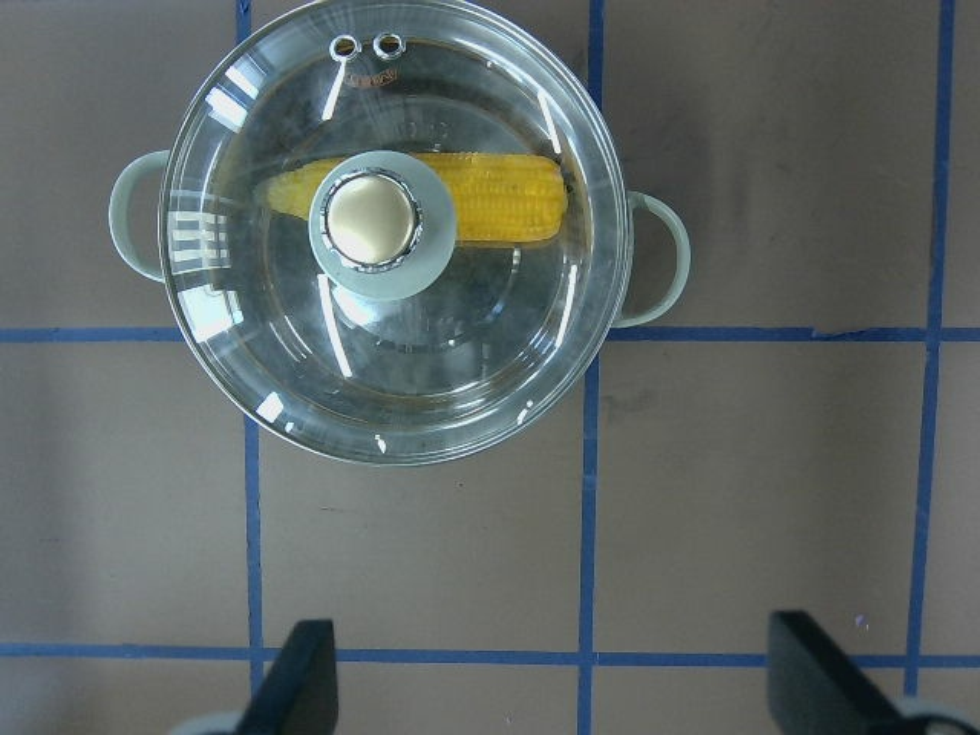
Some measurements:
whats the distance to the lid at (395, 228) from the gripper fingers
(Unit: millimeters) 194 mm
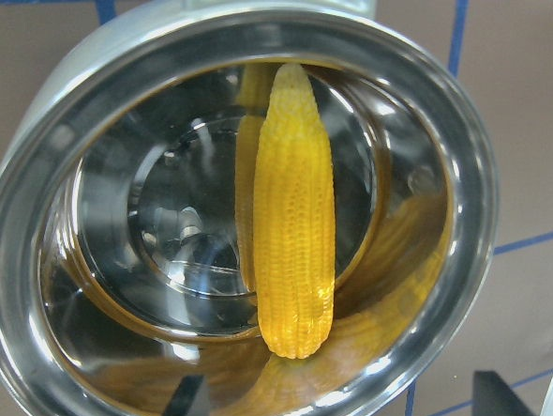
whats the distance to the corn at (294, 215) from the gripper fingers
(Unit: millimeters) 97 mm
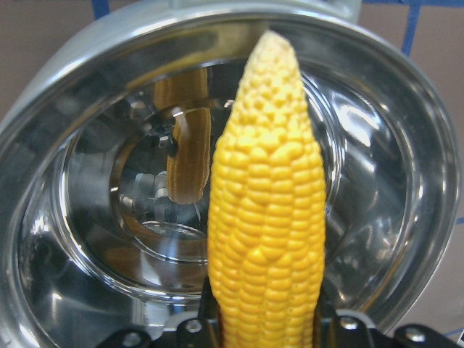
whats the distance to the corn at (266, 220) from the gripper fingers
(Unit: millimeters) 66 mm
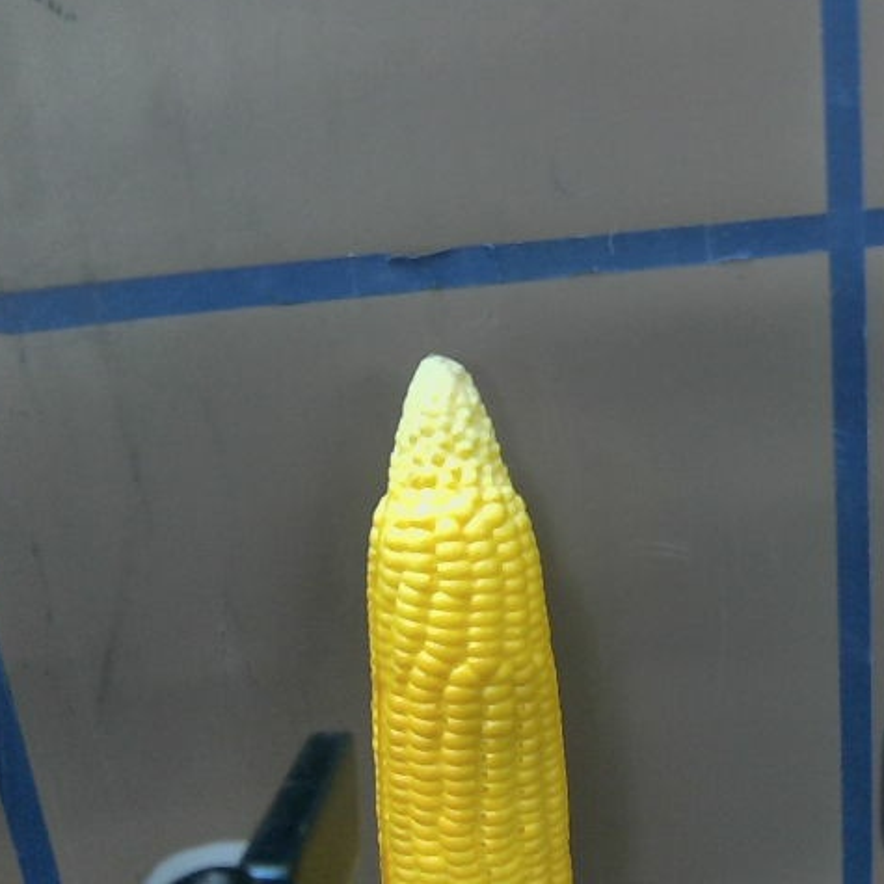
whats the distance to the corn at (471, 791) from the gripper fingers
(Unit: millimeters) 52 mm
